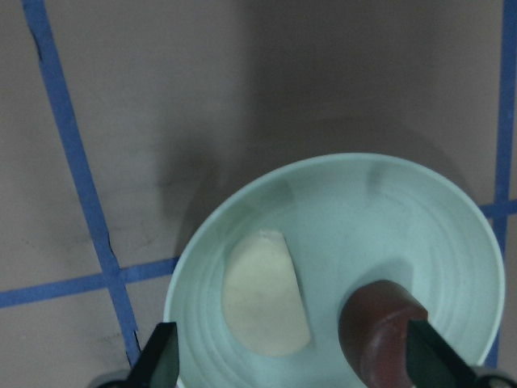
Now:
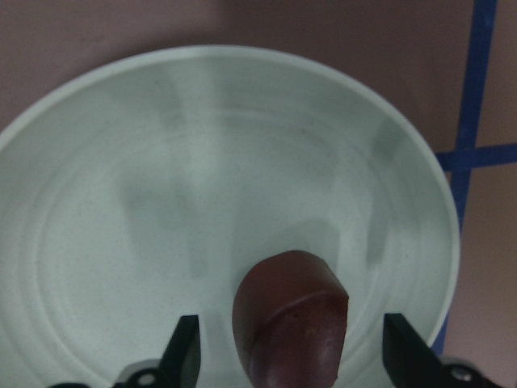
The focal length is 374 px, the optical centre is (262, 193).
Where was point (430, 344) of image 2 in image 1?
[488, 349]
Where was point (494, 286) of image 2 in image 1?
out of view
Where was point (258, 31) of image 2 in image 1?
[356, 135]
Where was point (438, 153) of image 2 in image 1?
[482, 205]
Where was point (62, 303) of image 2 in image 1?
[220, 322]
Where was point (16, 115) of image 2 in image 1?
[203, 196]
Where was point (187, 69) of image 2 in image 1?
[320, 167]
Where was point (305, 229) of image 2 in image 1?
[388, 264]
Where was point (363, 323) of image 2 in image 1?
hidden
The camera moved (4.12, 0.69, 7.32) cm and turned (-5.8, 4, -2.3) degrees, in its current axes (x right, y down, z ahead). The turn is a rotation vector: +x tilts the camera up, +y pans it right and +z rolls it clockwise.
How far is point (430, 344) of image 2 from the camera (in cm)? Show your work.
Match in image 1: (488, 349)
Lens distortion: small
With the camera's turn undone = (488, 349) rotated by (5.8, -4, 2.3) degrees = (441, 309)
Shift in y = 309 − 344 = -35 px
Pixels from centre = 309 − 193 = 116 px
Depth = (focal length × move down − pixels from centre × move ahead) / shift = (374 × 0.69 − 116 × 7.32) / (-35) = (258.06 − 849.12) / (-35) = -591.06 / (-35) = 16.9 cm
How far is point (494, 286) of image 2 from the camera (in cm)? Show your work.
Match in image 1: out of view, so can't triangulate
Estimated depth ≈ 20.3 cm
